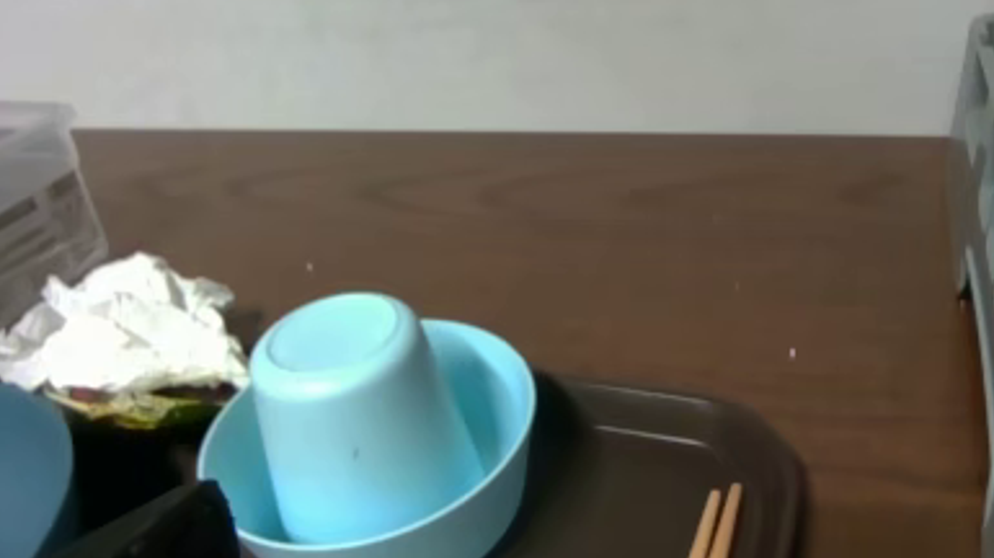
**Question:** Before the grasp: does the pale blue-white cup @ column 367, row 450 fit within a 0.092 m grip aperture? Yes or no?
**Answer:** Yes.

